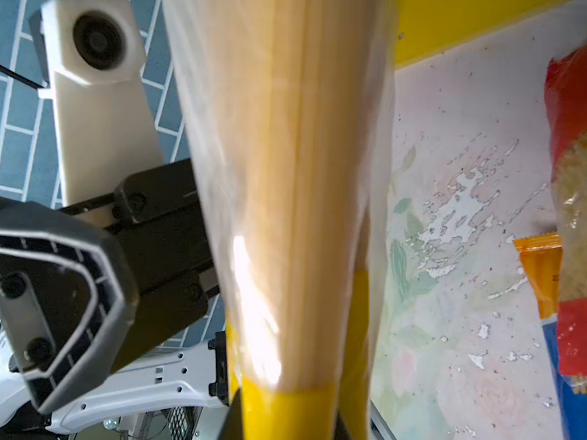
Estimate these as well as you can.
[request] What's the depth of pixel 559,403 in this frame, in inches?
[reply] 9.9 inches
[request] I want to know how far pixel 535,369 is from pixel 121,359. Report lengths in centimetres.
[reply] 30.8 centimetres
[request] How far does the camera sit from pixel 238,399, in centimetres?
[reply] 8.5 centimetres
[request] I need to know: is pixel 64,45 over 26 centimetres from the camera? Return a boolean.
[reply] false
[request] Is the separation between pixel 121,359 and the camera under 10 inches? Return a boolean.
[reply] true
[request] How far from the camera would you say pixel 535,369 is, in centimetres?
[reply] 30.3 centimetres
